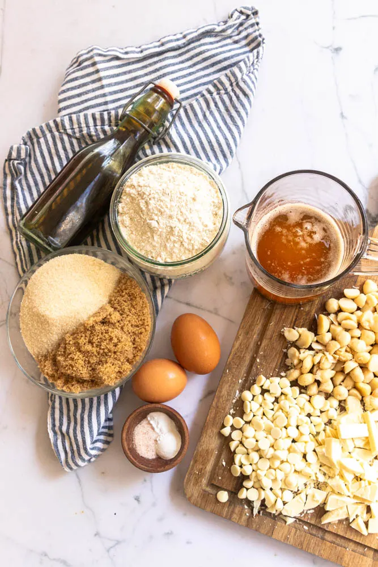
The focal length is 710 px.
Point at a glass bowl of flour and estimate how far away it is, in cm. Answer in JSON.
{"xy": [171, 215], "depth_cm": 60.1}
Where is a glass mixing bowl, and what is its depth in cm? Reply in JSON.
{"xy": [15, 321], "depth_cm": 67.0}
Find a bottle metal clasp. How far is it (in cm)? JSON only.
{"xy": [144, 126], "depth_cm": 63.9}
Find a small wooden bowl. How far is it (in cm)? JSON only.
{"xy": [158, 460], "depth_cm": 65.7}
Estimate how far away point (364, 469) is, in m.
0.63
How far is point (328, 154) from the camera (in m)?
0.70
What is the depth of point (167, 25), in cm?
71.9
